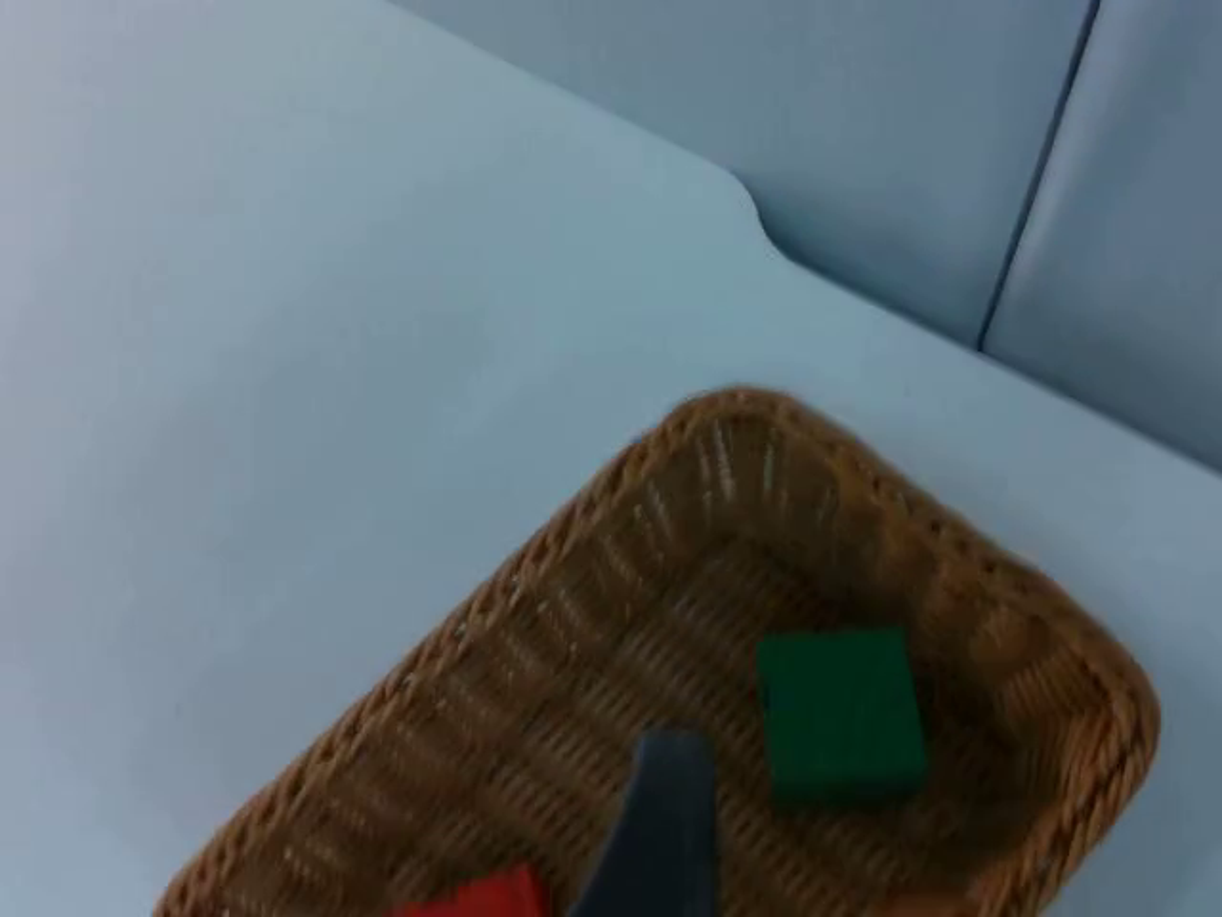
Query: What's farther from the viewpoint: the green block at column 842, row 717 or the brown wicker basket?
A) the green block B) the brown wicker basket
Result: B
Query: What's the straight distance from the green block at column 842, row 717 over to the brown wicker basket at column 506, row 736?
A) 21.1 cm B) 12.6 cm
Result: B
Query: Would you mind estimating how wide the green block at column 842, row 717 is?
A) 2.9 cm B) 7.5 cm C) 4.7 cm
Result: C
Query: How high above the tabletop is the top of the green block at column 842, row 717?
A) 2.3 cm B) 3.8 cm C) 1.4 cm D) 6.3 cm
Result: D
